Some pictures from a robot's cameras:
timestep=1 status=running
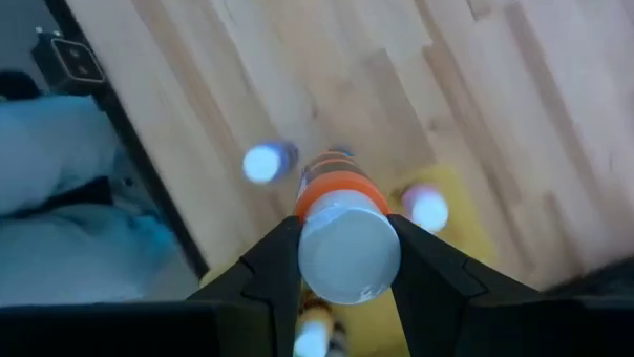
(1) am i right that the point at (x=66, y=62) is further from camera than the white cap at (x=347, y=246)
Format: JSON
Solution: {"answer": true}
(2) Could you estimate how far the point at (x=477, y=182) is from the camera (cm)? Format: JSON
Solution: {"answer_cm": 34.5}
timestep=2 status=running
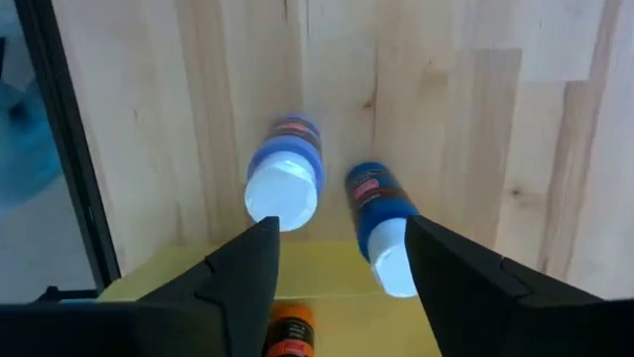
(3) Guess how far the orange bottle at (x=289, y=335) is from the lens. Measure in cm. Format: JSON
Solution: {"answer_cm": 23.8}
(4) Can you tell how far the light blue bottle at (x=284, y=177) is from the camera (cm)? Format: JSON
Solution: {"answer_cm": 12.5}
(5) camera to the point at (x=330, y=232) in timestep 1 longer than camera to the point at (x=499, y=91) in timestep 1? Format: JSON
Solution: {"answer": false}
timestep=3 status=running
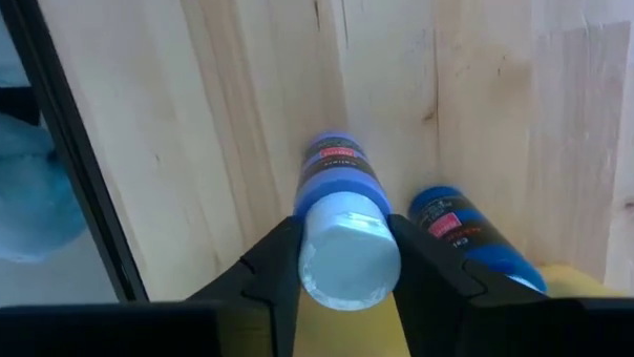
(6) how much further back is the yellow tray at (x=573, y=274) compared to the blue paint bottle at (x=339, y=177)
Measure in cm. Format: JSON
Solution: {"answer_cm": 7.8}
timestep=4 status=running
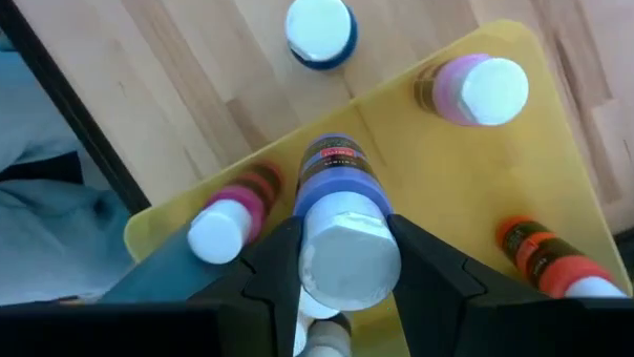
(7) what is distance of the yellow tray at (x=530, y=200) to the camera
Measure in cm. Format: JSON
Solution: {"answer_cm": 24.8}
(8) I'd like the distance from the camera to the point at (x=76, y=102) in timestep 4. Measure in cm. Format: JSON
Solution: {"answer_cm": 25.9}
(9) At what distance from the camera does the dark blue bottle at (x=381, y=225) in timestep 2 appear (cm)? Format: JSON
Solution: {"answer_cm": 15.0}
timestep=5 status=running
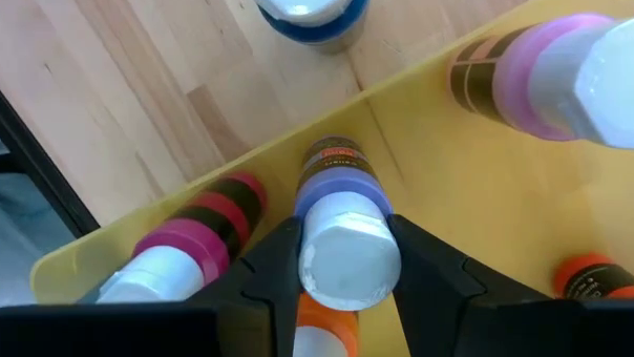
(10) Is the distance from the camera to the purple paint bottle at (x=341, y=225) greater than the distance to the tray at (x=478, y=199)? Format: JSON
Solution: {"answer": false}
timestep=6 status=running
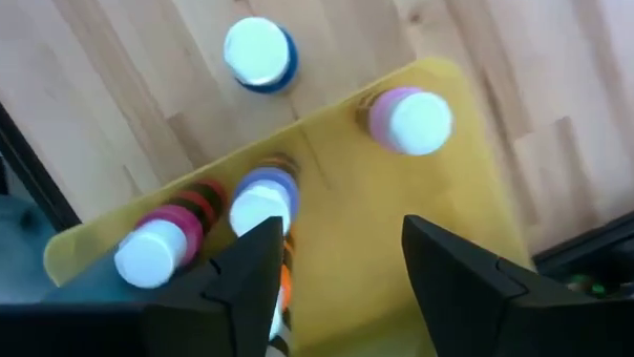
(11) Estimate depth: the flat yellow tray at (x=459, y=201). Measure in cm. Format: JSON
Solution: {"answer_cm": 26.1}
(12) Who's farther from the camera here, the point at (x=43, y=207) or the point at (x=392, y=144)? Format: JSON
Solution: {"answer": "point at (x=43, y=207)"}
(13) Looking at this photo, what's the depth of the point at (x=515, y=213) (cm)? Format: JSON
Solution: {"answer_cm": 26.5}
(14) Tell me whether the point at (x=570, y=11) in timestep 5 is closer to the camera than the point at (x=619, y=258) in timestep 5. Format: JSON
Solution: {"answer": true}
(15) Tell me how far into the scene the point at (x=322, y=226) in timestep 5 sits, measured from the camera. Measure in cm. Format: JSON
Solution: {"answer_cm": 8.8}
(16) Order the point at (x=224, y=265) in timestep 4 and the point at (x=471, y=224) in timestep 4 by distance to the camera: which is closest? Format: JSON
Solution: {"answer": "point at (x=224, y=265) in timestep 4"}
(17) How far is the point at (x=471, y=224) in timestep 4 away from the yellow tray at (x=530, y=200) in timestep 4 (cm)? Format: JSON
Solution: {"answer_cm": 4.5}
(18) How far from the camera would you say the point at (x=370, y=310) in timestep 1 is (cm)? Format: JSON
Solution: {"answer_cm": 37.5}
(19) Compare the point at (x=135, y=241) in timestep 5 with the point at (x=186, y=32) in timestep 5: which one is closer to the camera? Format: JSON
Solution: {"answer": "point at (x=186, y=32) in timestep 5"}
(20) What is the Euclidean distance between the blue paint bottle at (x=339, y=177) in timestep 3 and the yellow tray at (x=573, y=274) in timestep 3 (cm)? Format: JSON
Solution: {"answer_cm": 16.5}
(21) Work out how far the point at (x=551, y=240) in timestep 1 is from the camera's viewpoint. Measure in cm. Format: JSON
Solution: {"answer_cm": 34.6}
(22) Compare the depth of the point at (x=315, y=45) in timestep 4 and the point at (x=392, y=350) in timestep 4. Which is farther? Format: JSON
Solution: {"answer": "point at (x=392, y=350) in timestep 4"}
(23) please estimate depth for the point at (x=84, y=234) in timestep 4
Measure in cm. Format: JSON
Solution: {"answer_cm": 58.6}
